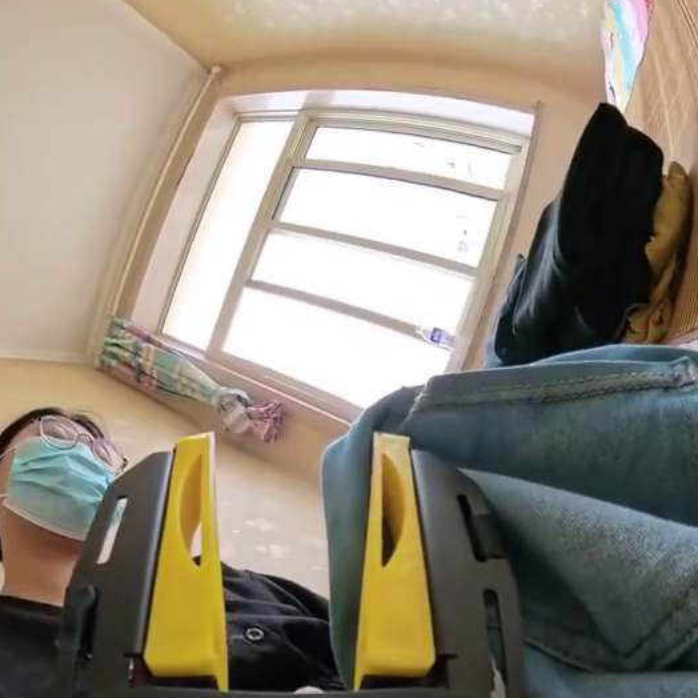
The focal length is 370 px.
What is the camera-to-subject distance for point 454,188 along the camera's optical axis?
236.1 centimetres

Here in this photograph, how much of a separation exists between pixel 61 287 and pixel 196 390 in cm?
151.8

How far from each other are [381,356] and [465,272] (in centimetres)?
71.9

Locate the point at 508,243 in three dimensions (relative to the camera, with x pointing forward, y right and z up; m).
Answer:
(1.990, 0.873, 0.605)

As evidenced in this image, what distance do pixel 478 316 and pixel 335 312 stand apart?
36.88 inches

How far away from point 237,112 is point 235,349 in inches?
87.91

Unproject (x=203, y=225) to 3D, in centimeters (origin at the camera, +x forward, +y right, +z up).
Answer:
(312.4, -123.5, 114.3)

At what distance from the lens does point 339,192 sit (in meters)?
2.688

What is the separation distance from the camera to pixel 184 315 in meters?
3.029

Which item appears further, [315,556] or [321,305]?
[321,305]

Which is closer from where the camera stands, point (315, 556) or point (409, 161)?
point (315, 556)

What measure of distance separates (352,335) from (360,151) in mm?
1412

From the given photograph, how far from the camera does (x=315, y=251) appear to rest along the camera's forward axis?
267.8cm

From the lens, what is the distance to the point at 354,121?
2686 millimetres

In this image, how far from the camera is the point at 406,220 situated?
8.069 feet

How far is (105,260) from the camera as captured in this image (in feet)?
9.020

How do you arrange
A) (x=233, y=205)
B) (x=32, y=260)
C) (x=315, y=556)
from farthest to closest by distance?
(x=233, y=205), (x=32, y=260), (x=315, y=556)

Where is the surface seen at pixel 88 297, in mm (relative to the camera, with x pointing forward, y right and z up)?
(2690, -2149, 553)

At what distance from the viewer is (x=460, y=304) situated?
2.223 meters

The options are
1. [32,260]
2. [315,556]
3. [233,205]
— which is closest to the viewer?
[315,556]

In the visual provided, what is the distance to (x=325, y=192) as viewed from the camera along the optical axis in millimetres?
2729

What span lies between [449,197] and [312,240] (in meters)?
0.986
